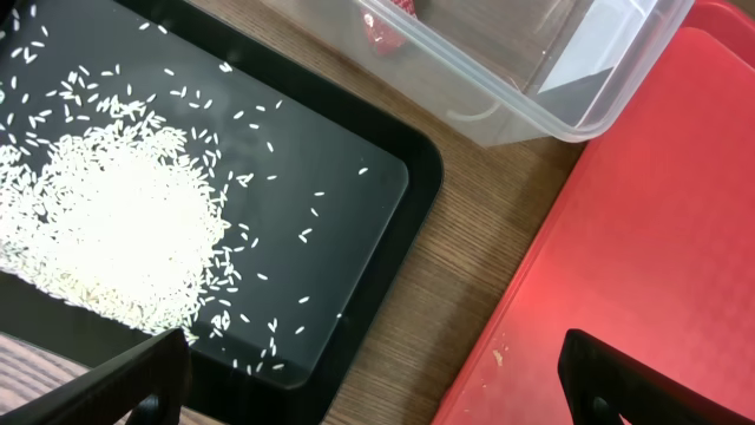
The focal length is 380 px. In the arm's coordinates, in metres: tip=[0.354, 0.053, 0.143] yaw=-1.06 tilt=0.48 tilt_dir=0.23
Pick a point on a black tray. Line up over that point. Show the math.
Black tray: at (287, 397)
Spot straight below the gripper: (341, 267)
Error right in the image ≈ -0.033 m
Error up in the image ≈ -0.079 m
Image right, in the arm's axes = (cos(yaw), sin(yaw)) = (cos(-1.06), sin(-1.06)) = (0.489, -0.872)
Image up, in the arm's axes = (-sin(yaw), cos(yaw)) = (0.872, 0.489)
Move = error right × image right + error up × image up = -0.033 × (0.489, -0.872) + (-0.079) × (0.872, 0.489) = (-0.085, -0.010) m
Target = tip + move = (0.354, 0.053) + (-0.085, -0.010) = (0.269, 0.043) m
Distance to move = √((-0.085)² + (-0.010)²) = 0.086 m
Already lined up (within 0.02 m)? 0.086 ≥ 0.02, so no
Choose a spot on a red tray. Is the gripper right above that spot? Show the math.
Red tray: at (635, 273)
Spot straight below the gripper: (341, 267)
Error right in the image ≈ 0.215 m
Error up in the image ≈ -0.006 m
Image right, in the arm's axes = (cos(yaw), sin(yaw)) = (cos(-1.06), sin(-1.06)) = (0.489, -0.872)
Image up, in the arm's axes = (-sin(yaw), cos(yaw)) = (0.872, 0.489)
Move = error right × image right + error up × image up = 0.215 × (0.489, -0.872) + (-0.006) × (0.872, 0.489) = (0.100, -0.190) m
Target = tip + move = (0.354, 0.053) + (0.100, -0.190) = (0.454, -0.137) m
Distance to move = √(0.100² + (-0.190)²) = 0.215 m
Lined up (within 0.02 m)? 0.215 ≥ 0.02, so no
